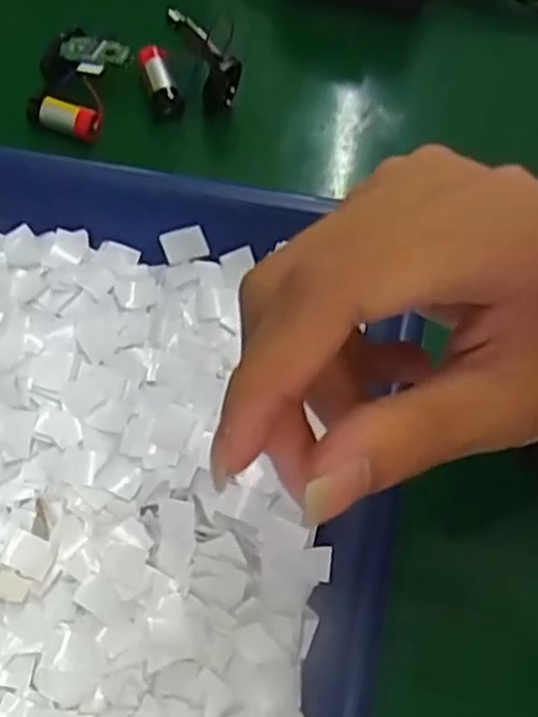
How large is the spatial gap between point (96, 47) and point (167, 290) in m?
0.14

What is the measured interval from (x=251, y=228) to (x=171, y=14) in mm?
131

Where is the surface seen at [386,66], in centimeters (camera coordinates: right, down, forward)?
(6.6, -17.0, 45.0)

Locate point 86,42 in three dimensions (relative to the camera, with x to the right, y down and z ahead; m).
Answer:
(-0.095, -0.162, 0.375)

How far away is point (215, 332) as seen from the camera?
1.064ft

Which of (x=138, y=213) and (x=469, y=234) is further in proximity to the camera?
(x=138, y=213)

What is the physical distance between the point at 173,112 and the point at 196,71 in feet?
0.08

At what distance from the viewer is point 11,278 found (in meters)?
0.33

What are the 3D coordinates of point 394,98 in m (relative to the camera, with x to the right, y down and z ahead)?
(0.074, -0.157, 0.466)

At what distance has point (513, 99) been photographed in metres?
0.45

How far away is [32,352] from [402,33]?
0.28 meters

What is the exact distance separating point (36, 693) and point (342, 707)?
0.373ft

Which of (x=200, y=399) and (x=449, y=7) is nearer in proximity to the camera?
(x=200, y=399)

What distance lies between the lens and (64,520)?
0.28 meters

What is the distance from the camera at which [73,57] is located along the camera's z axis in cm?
37.5

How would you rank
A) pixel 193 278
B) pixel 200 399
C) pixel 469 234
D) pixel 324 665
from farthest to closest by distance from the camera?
pixel 193 278, pixel 200 399, pixel 324 665, pixel 469 234

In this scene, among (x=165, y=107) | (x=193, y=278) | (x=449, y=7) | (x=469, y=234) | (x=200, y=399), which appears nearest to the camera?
(x=469, y=234)

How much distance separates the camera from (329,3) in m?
0.42

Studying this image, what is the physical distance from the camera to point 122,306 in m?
0.33

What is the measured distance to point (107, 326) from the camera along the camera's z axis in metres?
0.32

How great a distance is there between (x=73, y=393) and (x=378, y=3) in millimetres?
274

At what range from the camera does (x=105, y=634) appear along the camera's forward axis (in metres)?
0.27

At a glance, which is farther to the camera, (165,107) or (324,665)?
(165,107)
